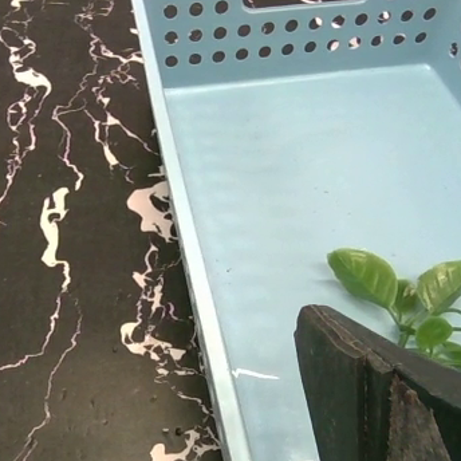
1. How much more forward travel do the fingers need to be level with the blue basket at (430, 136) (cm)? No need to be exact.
17 centimetres
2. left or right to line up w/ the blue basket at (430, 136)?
Right
